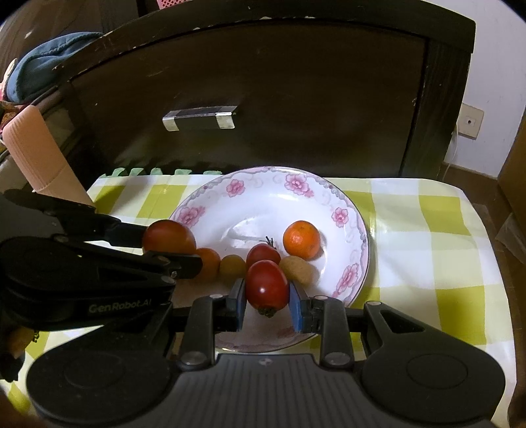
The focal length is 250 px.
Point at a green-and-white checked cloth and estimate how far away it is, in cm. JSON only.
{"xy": [433, 266], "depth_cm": 18.6}
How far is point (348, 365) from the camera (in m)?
0.055
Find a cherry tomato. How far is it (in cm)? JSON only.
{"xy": [163, 235], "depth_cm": 16.7}
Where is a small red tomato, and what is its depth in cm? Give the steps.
Location: (267, 284)
Edges: (250, 267), (282, 308)
Size in the image = √((282 − 250)² + (308 − 267)²) = 52 px
Physical size ≈ 3.0 cm
Depth = focal length × physical size ÷ size in the image = 250 × 3.0 ÷ 52 = 14.4 cm
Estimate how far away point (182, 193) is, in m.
0.293
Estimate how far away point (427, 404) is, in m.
0.034
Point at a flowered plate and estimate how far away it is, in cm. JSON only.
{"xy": [230, 213], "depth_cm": 25.1}
